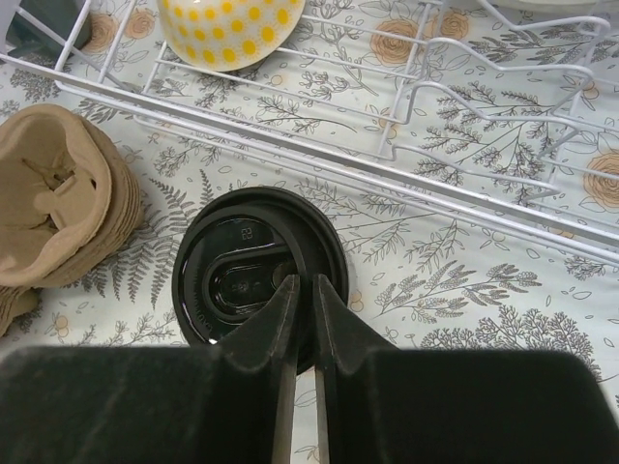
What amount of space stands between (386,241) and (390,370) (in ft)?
0.762

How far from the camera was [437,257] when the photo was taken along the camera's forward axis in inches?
10.26

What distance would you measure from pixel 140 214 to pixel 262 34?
0.155m

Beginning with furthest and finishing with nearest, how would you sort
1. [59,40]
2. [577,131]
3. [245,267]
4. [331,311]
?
1. [577,131]
2. [59,40]
3. [245,267]
4. [331,311]

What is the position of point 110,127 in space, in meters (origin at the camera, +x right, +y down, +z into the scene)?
(-0.167, -0.092, 0.317)

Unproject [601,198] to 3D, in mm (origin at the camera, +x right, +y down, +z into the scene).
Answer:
(195, -25, 251)

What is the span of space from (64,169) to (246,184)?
0.134m

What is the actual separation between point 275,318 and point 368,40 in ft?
0.875

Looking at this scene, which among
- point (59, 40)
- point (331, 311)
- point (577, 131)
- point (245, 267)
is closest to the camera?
point (331, 311)

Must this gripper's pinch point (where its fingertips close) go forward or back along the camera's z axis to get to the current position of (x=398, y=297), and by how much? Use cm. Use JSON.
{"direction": "forward", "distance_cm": 11.1}

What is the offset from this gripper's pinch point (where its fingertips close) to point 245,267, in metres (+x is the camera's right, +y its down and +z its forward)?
(-0.026, -0.006, 0.011)

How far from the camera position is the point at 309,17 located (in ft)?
0.946

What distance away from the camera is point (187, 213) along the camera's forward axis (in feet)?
0.963

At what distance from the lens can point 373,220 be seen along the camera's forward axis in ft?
0.890

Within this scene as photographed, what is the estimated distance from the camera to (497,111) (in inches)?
10.67

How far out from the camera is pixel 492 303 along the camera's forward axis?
0.822 feet

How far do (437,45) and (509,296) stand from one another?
7.52 inches

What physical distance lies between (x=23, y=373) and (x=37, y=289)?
13.12 inches

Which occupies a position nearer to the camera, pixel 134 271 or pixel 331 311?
pixel 331 311

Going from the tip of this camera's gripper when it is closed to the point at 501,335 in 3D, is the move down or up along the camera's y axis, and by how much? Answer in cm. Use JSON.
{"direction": "down", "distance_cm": 4.6}

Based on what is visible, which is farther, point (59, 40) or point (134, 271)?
point (134, 271)

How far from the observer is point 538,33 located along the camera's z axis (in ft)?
0.904

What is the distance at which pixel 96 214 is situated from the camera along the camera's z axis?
0.224m

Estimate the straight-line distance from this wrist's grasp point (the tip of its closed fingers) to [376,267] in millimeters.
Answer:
126

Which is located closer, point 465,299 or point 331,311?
point 331,311

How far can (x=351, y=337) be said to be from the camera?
8.7 cm

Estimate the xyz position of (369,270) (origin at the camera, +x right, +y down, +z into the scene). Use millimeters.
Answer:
(42, 24, 266)
